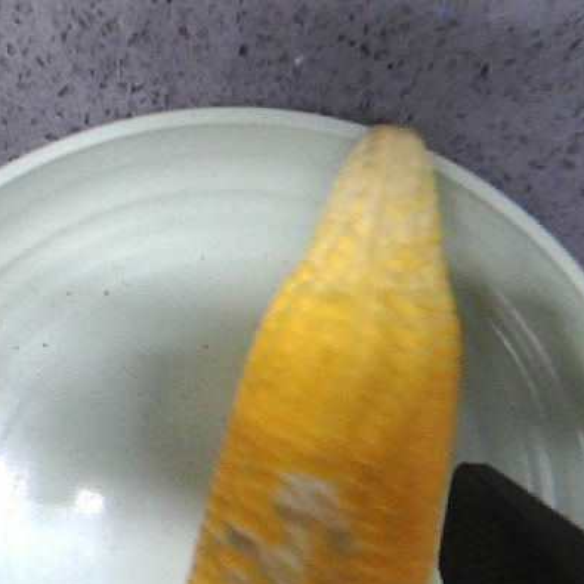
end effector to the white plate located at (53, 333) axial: 67 millimeters
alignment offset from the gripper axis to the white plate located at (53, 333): left by 41 millimeters and up by 6 millimeters
